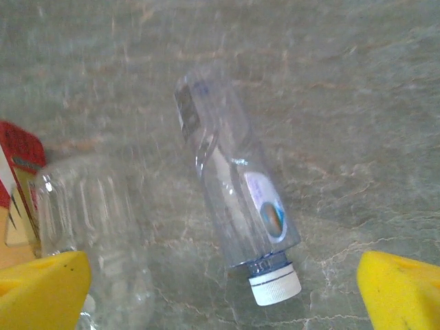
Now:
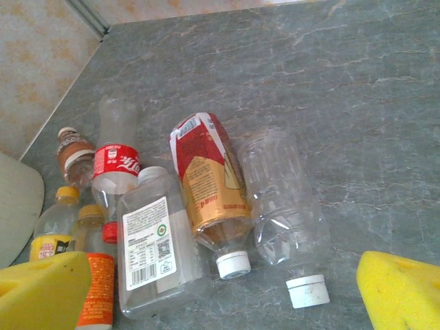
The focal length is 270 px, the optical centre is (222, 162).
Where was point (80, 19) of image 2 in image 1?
out of view
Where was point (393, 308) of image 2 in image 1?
on the gripper
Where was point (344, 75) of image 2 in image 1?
[195, 71]
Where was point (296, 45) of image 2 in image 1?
[144, 21]
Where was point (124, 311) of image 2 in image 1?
out of view
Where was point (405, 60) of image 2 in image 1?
[260, 61]
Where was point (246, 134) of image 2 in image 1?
[71, 142]
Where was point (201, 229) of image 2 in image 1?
out of view
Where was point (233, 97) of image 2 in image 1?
[58, 87]
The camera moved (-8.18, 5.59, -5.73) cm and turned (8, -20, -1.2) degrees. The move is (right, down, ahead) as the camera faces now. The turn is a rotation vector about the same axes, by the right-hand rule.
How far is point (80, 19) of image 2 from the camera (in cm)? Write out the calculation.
Same point in image 1: out of view, so can't triangulate
Depth by eye ~ 69.7 cm
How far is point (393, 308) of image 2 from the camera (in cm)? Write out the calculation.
Same point in image 1: it moves with the camera, so can't triangulate
Depth by eye ~ 7.5 cm
